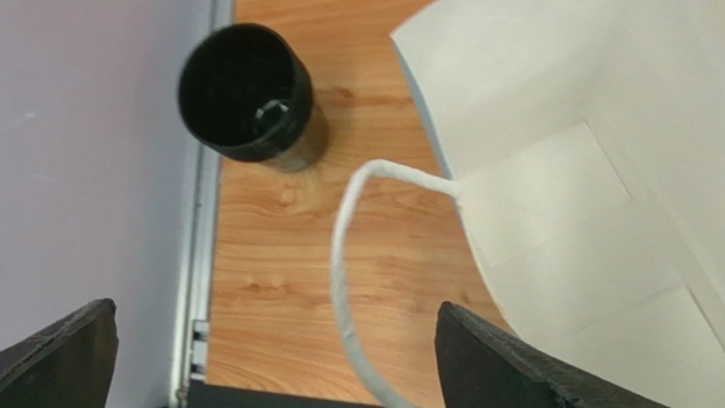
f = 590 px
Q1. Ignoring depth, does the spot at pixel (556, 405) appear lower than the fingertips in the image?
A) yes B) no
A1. A

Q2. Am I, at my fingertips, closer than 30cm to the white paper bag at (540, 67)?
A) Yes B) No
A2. A

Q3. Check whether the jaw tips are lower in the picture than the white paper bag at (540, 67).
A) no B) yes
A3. B

